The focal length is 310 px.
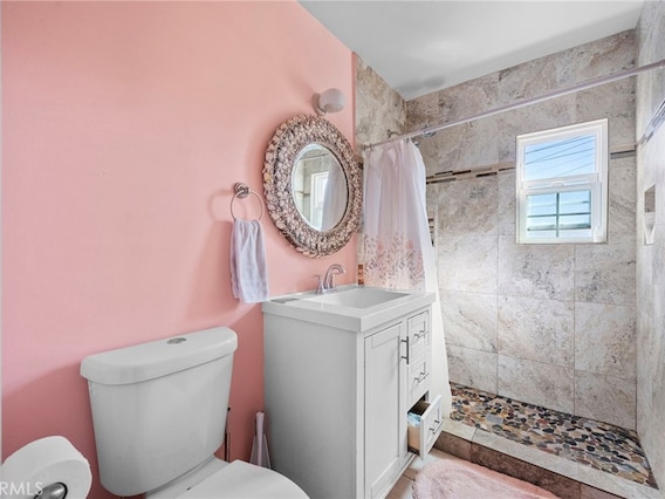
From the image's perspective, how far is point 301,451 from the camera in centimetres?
135

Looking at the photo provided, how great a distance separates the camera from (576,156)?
208 cm

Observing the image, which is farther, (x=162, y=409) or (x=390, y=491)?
(x=390, y=491)

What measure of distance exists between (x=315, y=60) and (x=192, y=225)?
1.26 m

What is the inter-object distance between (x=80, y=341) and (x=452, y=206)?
7.84ft

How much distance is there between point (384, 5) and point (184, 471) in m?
2.33

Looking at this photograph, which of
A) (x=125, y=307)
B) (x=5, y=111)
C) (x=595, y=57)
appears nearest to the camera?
(x=5, y=111)

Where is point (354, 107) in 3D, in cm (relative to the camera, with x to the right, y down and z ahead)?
(15, -98, 212)

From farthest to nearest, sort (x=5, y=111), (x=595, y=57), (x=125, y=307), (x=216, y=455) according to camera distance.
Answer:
1. (x=595, y=57)
2. (x=216, y=455)
3. (x=125, y=307)
4. (x=5, y=111)

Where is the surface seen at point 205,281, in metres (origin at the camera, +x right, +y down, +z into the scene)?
(-0.52, 0.13, 1.28)

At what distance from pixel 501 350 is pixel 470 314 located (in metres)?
0.33

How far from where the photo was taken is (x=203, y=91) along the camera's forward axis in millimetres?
1276

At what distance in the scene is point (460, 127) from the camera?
2.44 m

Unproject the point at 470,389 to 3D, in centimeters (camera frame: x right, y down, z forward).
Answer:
(108, 110, 239)

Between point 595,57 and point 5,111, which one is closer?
point 5,111

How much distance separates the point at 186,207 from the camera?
3.99 ft

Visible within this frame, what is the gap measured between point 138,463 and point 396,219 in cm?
167

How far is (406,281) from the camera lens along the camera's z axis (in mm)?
1972

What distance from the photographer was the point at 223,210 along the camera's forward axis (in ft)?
4.39

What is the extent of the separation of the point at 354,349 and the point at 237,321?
0.56 metres

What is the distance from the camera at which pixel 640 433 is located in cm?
173

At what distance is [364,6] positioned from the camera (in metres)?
1.72
